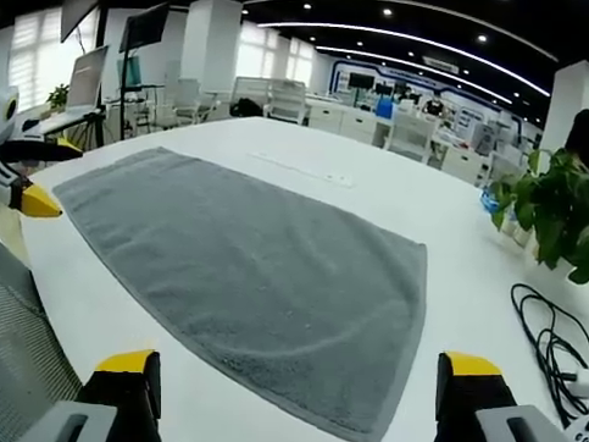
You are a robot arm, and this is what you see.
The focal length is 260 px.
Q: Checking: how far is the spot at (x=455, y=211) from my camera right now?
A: Approx. 23.0 inches.
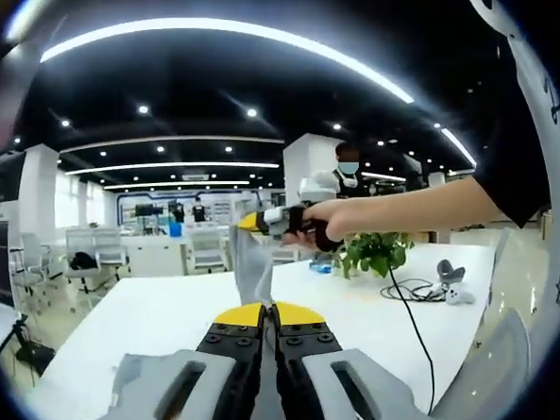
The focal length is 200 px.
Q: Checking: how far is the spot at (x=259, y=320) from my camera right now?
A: Approx. 3.4 inches.
